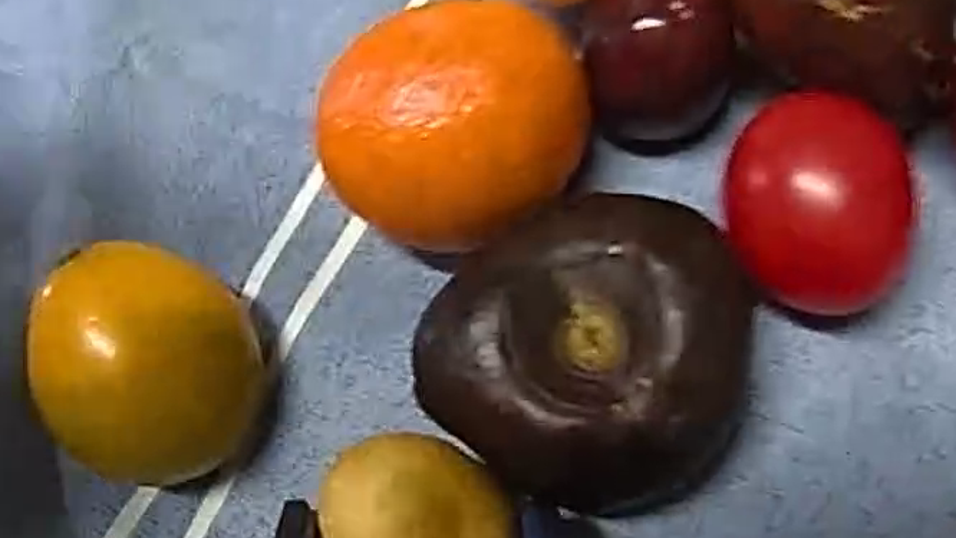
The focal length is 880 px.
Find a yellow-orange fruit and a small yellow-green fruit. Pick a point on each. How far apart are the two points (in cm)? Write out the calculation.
Yellow-orange fruit: at (141, 359), depth ≈ 12.6 cm
Small yellow-green fruit: at (424, 528), depth ≈ 11.0 cm
Offset across the image ≈ 4.7 cm
Depth offset = 12.6 - 11.0 = 1.6 cm
Straight-line distance = √(offset across the image² + depth offset²) = √(4.7² + 1.6²) = 5.0 cm
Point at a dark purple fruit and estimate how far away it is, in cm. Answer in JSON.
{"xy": [582, 350], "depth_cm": 11.5}
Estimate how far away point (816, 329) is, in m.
0.124
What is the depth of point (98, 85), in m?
0.202
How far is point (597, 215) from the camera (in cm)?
12.2
